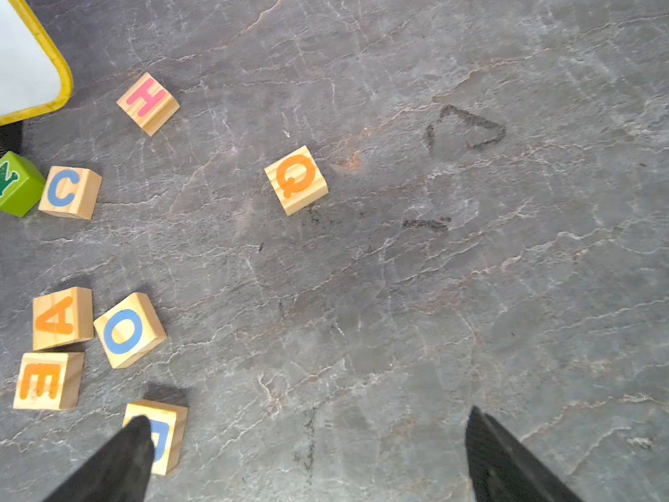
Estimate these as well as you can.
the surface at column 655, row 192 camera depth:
9 inches.
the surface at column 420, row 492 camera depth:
8 inches.
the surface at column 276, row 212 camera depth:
9 inches.
